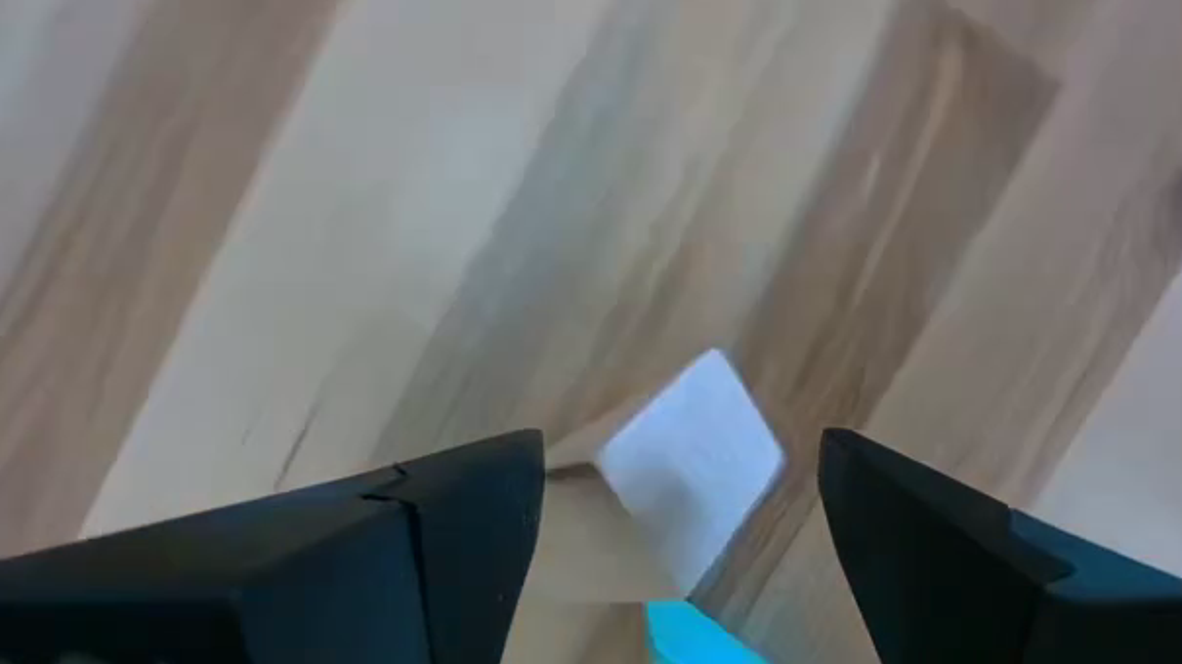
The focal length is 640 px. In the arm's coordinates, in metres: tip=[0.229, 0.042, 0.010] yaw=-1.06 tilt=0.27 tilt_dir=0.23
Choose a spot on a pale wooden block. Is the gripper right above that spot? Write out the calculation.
Pale wooden block: at (690, 457)
Where the gripper would land: (680, 457)
Offset right in the picture ≈ 0.002 m
Offset up in the picture ≈ 0.000 m
Picture right, in the arm's axes = (cos(yaw), sin(yaw)) = (cos(-1.06), sin(-1.06)) = (0.489, -0.872)
Picture up, in the arm's axes = (-sin(yaw), cos(yaw)) = (0.872, 0.489)
Move = offset right · picture right + offset up · picture up = 0.002 · (0.489, -0.872) + 0.000 · (0.872, 0.489) = (0.001, -0.002) m
Target = tip + move = (0.229, 0.042) + (0.001, -0.002) = (0.230, 0.040) m
Length of the move = √(0.001² + (-0.002)²) = 0.002 m
Lined up (within 0.02 m)? 0.002 < 0.02, so yes
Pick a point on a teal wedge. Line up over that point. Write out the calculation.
Teal wedge: at (719, 653)
Where the gripper would land: (680, 457)
Offset right in the picture ≈ 0.010 m
Offset up in the picture ≈ -0.042 m
Picture right, in the arm's axes = (cos(yaw), sin(yaw)) = (cos(-1.06), sin(-1.06)) = (0.489, -0.872)
Picture up, in the arm's axes = (-sin(yaw), cos(yaw)) = (0.872, 0.489)
Move = offset right · picture right + offset up · picture up = 0.010 · (0.489, -0.872) + (-0.042) · (0.872, 0.489) = (-0.032, -0.029) m
Target = tip + move = (0.229, 0.042) + (-0.032, -0.029) = (0.197, 0.013) m
Length of the move = √((-0.032)² + (-0.029)²) = 0.043 m
Lined up already (within 0.02 m)? 0.043 ≥ 0.02, so no
